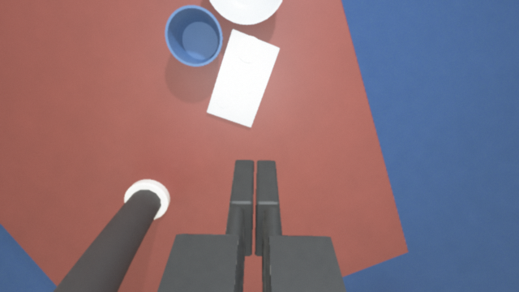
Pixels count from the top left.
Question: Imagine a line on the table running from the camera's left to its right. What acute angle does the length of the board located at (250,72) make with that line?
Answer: 70°

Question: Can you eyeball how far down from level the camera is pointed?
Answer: 72°

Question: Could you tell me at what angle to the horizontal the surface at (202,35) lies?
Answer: 0°

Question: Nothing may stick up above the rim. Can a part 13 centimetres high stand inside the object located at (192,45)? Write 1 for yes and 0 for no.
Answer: 0

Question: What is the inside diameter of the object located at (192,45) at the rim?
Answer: 8 centimetres

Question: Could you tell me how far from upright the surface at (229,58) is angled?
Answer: 90°

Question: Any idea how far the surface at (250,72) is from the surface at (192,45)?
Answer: 12 centimetres

